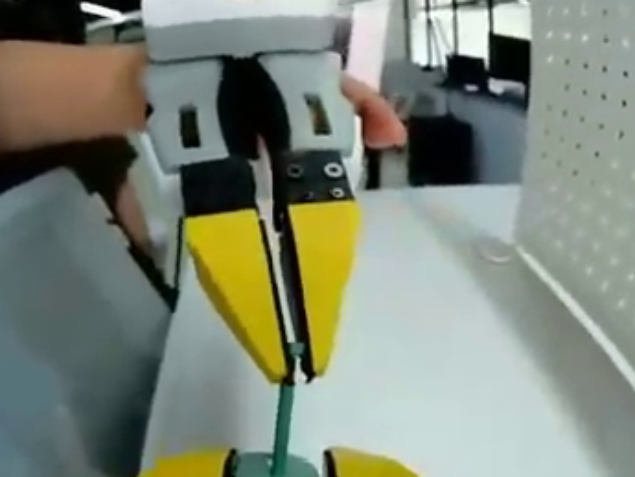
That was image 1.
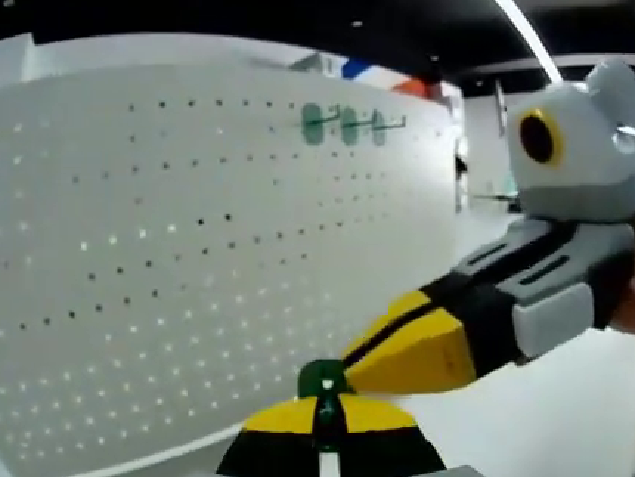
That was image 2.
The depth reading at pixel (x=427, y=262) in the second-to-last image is 423 mm.
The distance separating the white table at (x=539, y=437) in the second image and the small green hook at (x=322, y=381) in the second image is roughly 287 mm.
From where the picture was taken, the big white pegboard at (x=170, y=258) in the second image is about 242 mm away.
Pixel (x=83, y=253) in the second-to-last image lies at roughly 282 mm from the camera.
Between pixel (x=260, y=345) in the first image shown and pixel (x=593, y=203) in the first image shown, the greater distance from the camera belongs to pixel (x=593, y=203) in the first image shown.
